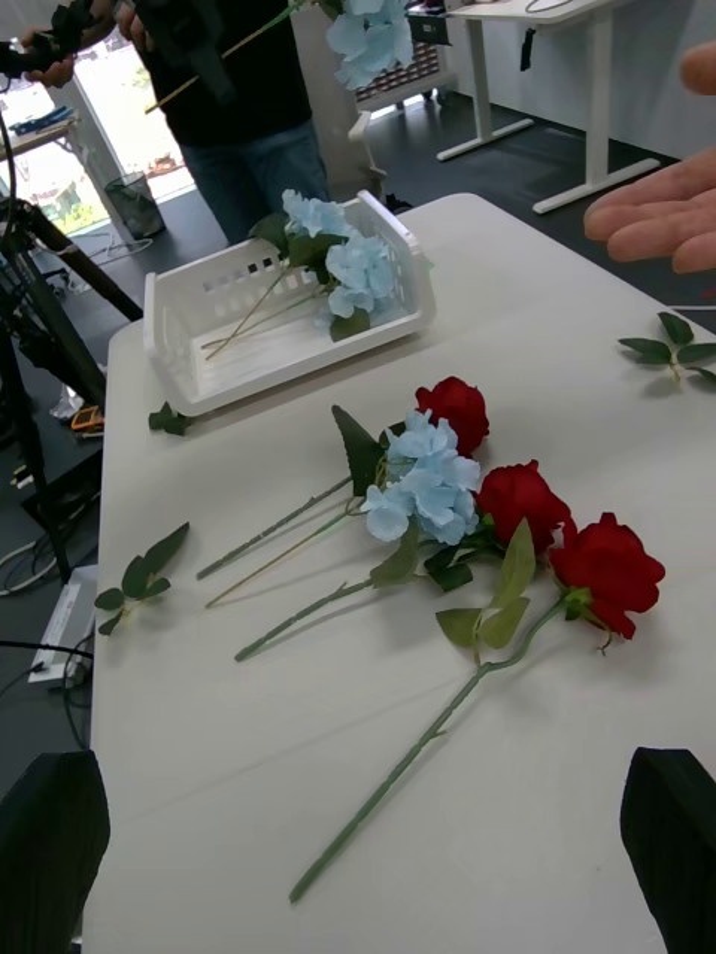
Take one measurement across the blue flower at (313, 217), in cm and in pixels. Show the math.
Real span: about 9.7 cm
Edges: (286, 210), (353, 229)
Span in pixels = sqrt((353 - 286)^2 + (229 - 210)^2) = 70 px
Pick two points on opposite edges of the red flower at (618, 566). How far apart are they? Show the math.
Real span: about 4.8 cm
Edges: (592, 593), (641, 544)
Span in pixels = sqrt((641 - 592)^2 + (593 - 544)^2) = 69 px
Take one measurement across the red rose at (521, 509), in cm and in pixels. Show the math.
Real span: about 5.4 cm
Edges: (496, 527), (550, 490)
Span in pixels = sqrt((550 - 496)^2 + (527 - 490)^2) = 65 px
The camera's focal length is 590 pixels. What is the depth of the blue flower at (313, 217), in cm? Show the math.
Depth = focal length * real span / span in pixels = 590 * 9.7 / 70 = 81.8 cm
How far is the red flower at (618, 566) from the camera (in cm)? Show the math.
Depth = focal length * real span / span in pixels = 590 * 4.8 / 69 = 41.0 cm
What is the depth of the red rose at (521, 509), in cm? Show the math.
Depth = focal length * real span / span in pixels = 590 * 5.4 / 65 = 49.0 cm
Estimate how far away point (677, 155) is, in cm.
247.0
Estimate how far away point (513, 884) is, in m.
0.347
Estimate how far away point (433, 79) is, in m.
3.983
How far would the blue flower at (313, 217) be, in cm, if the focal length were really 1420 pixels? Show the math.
Depth = focal length * real span / span in pixels = 1420 * 9.7 / 70 = 196.8 cm
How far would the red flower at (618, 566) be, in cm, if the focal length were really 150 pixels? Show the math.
Depth = focal length * real span / span in pixels = 150 * 4.8 / 69 = 10.4 cm
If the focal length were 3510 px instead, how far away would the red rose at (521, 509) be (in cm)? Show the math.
Depth = focal length * real span / span in pixels = 3510 * 5.4 / 65 = 291.6 cm
